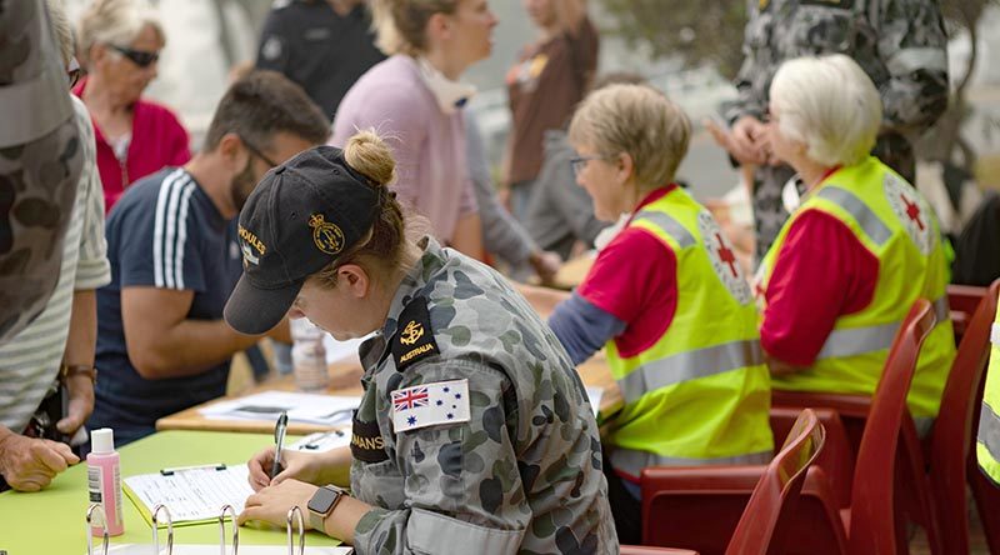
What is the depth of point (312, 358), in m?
5.581
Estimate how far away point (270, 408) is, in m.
5.161
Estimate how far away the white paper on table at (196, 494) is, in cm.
400.7
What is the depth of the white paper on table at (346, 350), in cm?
614.2
